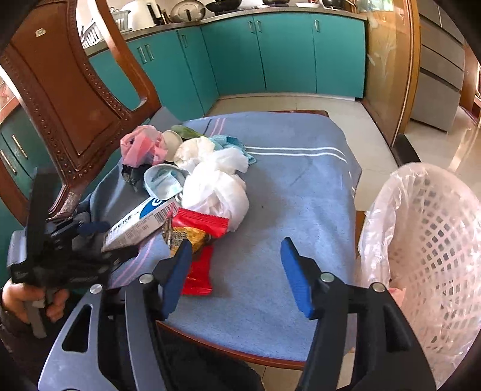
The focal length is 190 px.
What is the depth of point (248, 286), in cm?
15.7
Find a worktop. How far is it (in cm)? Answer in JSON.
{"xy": [286, 192], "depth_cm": 21.8}
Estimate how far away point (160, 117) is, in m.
0.376
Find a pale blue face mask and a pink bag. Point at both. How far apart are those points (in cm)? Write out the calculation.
Pale blue face mask: pixel (164, 179), depth ≈ 22.0 cm
Pink bag: pixel (140, 147), depth ≈ 20.9 cm
Offset across the image ≈ 5.3 cm
Depth offset = 22.0 - 20.9 = 1.1 cm
Straight-line distance = √(offset across the image² + depth offset²) = √(5.3² + 1.1²) = 5.4 cm
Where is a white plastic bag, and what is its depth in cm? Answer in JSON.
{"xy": [216, 186], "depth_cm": 17.0}
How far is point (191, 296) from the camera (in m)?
0.159
